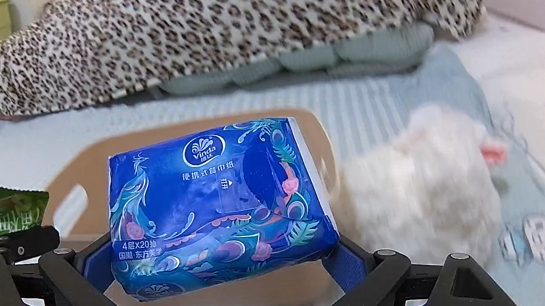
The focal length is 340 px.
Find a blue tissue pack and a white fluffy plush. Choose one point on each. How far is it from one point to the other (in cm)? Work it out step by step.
Blue tissue pack: at (226, 203), depth ≈ 12.1 cm
White fluffy plush: at (423, 197), depth ≈ 23.4 cm
Offset across the image ≈ 15.9 cm
Depth offset = 23.4 - 12.1 = 11.3 cm
Total distance = √(offset across the image² + depth offset²) = √(15.9² + 11.3²) = 19.5 cm
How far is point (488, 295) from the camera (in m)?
0.060
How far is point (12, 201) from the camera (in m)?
0.185
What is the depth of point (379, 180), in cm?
27.2
